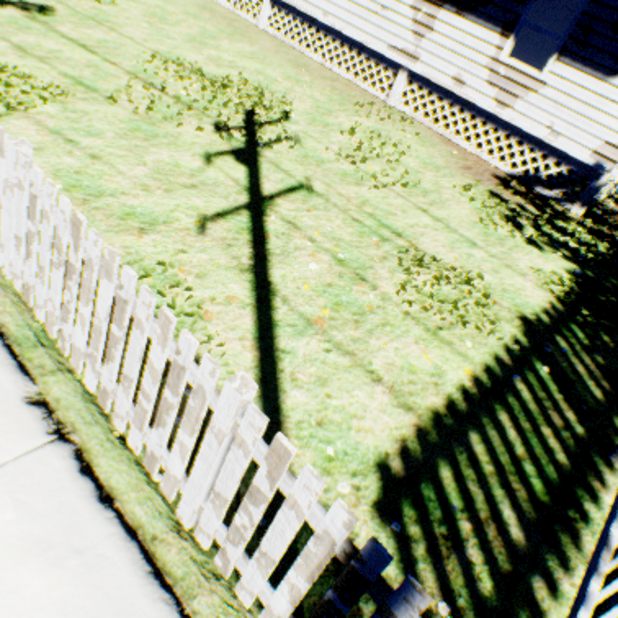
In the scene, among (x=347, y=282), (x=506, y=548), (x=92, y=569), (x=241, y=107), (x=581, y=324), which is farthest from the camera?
(x=241, y=107)

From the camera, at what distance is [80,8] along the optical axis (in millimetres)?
10424

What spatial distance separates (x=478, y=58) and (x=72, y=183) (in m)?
9.17

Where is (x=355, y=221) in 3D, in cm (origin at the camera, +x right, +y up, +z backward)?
(65, 127, -729)

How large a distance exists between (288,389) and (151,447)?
56.0 inches

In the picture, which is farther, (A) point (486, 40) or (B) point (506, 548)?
(A) point (486, 40)

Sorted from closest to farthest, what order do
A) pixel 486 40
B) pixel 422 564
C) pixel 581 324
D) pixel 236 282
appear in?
pixel 422 564
pixel 236 282
pixel 581 324
pixel 486 40

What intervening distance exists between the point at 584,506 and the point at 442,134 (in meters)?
9.49

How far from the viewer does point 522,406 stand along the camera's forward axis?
549 cm

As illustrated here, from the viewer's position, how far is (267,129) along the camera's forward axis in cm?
876

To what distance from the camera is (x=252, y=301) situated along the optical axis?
524 centimetres

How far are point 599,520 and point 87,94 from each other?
26.6 ft

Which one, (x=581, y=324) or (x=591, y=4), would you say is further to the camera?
(x=591, y=4)

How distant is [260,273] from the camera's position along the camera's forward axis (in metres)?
5.62

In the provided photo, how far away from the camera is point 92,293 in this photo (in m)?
3.38

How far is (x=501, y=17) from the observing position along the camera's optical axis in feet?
33.9

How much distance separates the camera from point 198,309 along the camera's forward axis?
4814 millimetres

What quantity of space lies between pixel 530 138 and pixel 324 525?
1066 cm

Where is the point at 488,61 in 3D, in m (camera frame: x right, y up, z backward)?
(3.85, 5.38, -10.79)

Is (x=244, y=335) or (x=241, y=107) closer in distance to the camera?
(x=244, y=335)

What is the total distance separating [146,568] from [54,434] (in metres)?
1.03

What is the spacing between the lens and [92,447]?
11.3ft

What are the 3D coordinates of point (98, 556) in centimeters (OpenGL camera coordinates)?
(-116, -134, -304)
